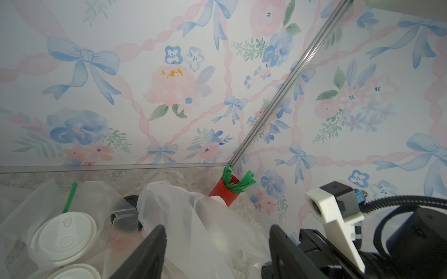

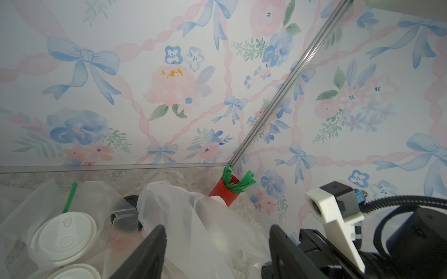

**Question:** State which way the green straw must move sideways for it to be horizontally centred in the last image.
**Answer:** right

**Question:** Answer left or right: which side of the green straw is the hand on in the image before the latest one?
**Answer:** right

